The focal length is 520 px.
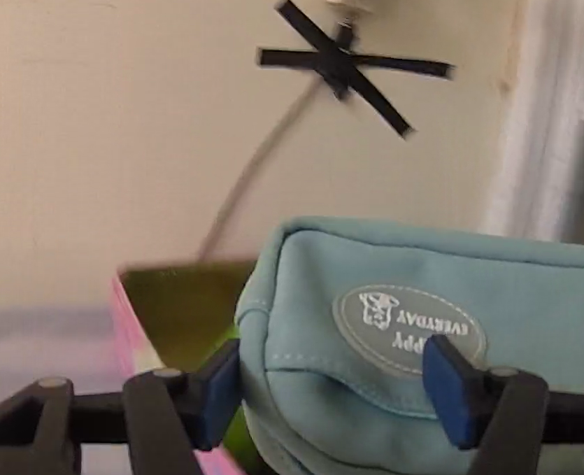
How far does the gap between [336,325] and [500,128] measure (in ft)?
1.84

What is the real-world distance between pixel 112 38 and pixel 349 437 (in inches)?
16.03

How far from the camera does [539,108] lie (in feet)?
1.90

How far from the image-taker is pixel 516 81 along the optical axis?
593mm

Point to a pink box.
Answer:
[136, 331]

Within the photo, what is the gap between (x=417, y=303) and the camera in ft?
0.52

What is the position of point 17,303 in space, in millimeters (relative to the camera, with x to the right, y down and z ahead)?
(-269, 64, 457)

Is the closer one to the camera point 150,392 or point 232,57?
point 150,392

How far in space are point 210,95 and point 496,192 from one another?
385mm

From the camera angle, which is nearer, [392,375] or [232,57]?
[392,375]

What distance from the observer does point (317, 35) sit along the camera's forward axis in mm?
488

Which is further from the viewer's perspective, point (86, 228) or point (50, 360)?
point (86, 228)

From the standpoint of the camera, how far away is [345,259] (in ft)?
0.56

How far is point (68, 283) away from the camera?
47.3 centimetres

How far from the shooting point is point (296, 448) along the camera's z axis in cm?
13.0

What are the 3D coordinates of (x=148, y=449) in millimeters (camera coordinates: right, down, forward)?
(-23, 33, 75)

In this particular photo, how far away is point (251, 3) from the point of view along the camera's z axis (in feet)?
1.50

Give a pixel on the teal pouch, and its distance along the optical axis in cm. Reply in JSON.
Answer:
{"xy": [486, 338], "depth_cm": 15.2}

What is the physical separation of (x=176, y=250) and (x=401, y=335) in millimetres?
386
